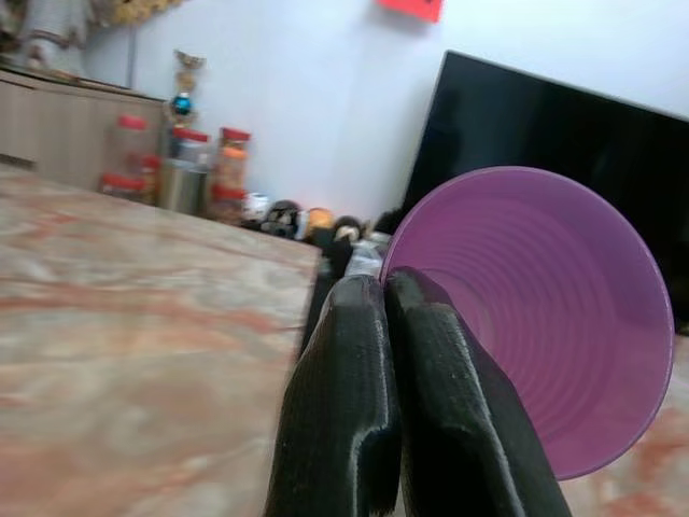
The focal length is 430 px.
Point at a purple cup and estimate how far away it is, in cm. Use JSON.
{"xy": [553, 280], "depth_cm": 13.7}
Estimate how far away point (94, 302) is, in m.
0.45
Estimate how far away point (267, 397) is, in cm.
36.7
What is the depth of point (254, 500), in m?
0.26
